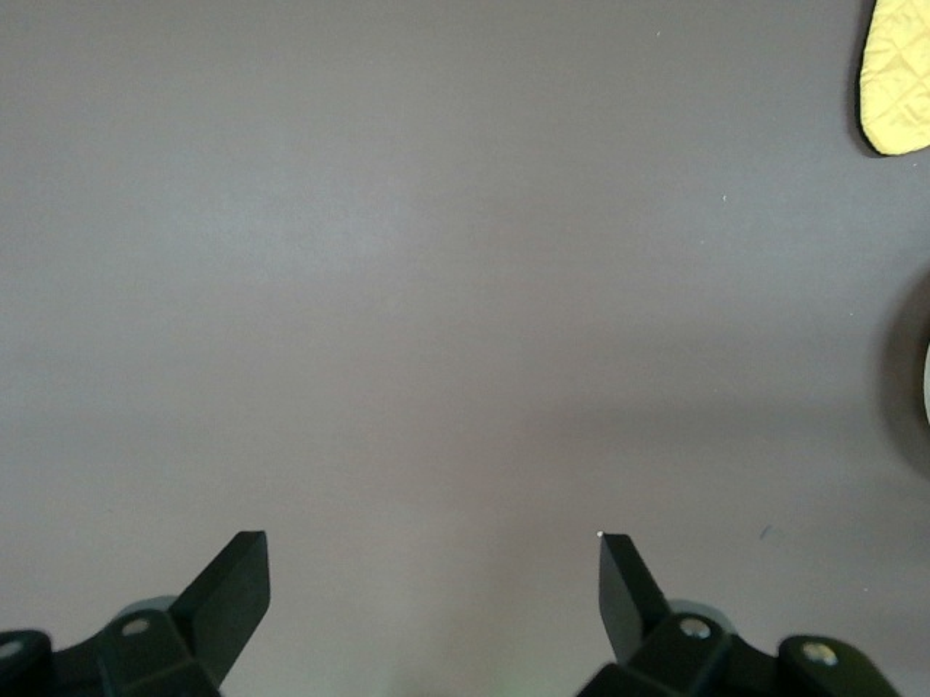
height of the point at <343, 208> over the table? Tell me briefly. It's 0.0 inches up.
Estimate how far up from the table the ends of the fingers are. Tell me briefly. The drop is 18.2 inches.
